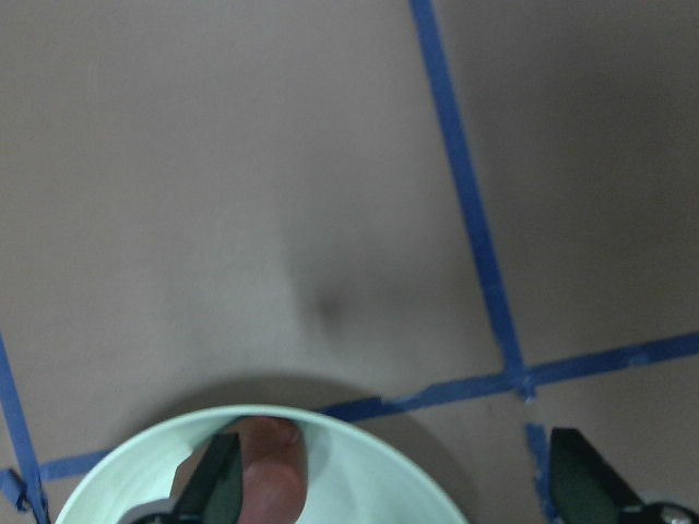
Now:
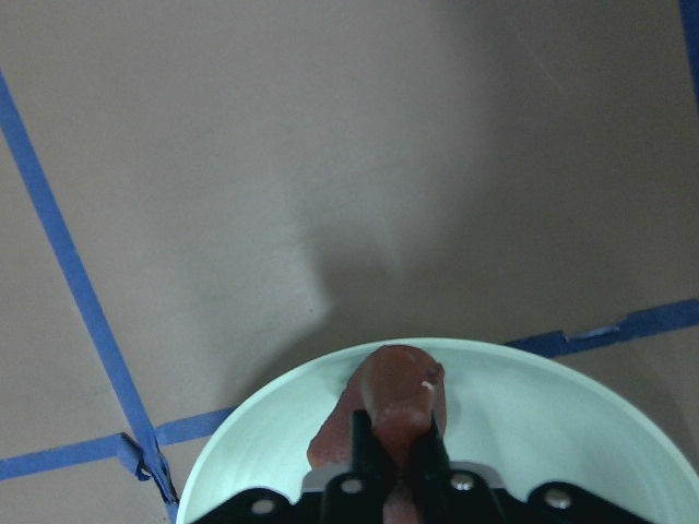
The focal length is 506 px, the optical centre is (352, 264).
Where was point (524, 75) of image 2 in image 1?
[351, 203]
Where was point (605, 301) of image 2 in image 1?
[410, 375]
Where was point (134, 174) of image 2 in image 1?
[50, 250]
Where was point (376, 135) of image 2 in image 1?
[242, 236]
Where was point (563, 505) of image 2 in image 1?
on the gripper
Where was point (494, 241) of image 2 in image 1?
[328, 323]
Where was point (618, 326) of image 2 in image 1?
[421, 395]
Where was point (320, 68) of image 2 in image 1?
[203, 184]
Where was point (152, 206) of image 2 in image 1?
[61, 277]
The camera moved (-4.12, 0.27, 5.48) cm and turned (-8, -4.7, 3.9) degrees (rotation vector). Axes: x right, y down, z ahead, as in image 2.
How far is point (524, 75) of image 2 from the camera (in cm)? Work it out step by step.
Match in image 1: (351, 203)
Lens distortion: small
With the camera's turn undone = (351, 203) rotated by (8, 4.7, -3.9) degrees = (386, 128)
Disparity in x = 386 - 524 = -138 px
Pixels from centre = 386 - 352 = 34 px
Depth = (focal length * move right - pixels from centre * move ahead) / disparity = (506 * (-4.12) - 34 * 5.48) / (-138) = (-2084.72 - 186.32) / (-138) = -2271.04 / (-138) = 16.5 cm
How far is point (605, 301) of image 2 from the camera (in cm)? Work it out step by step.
Match in image 1: (410, 375)
Lens distortion: small
With the camera's turn undone = (410, 375) rotated by (8, 4.7, -3.9) degrees = (456, 298)
Disparity in x = 456 - 605 = -149 px
Pixels from centre = 456 - 352 = 104 px
Depth = (focal length * move right - pixels from centre * move ahead) / disparity = (506 * (-4.12) - 104 * 5.48) / (-149) = (-2084.72 - 569.92) / (-149) = -2654.64 / (-149) = 17.8 cm
